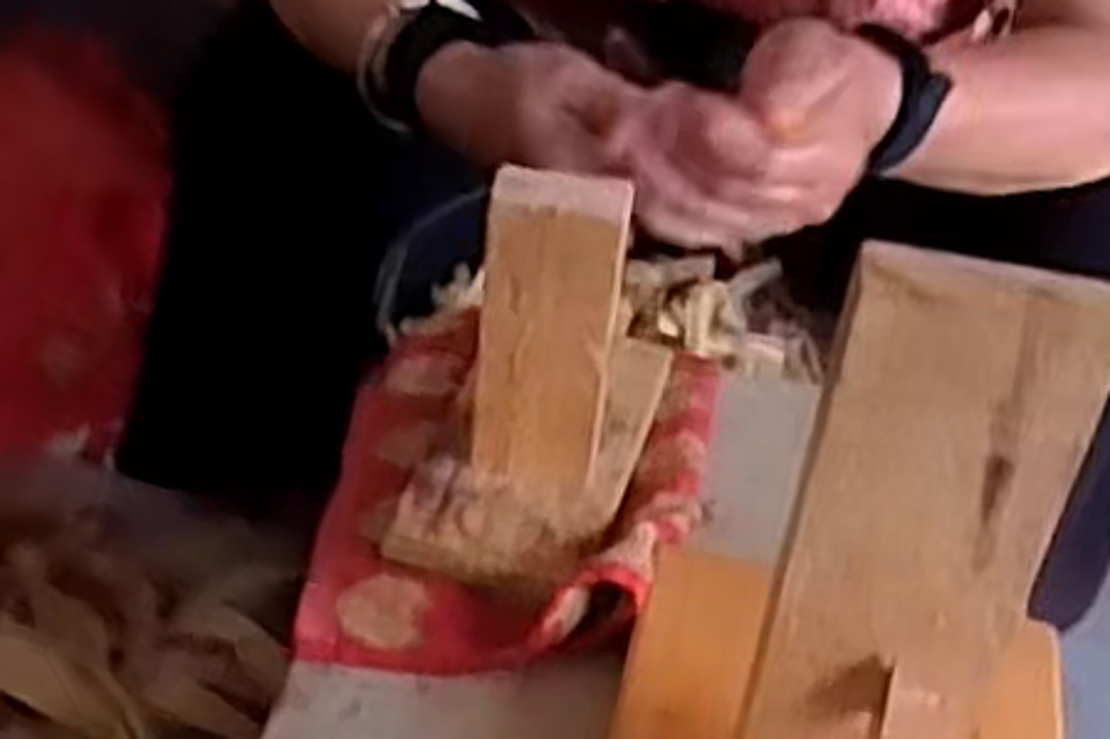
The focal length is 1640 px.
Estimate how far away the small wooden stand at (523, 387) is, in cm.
57.2
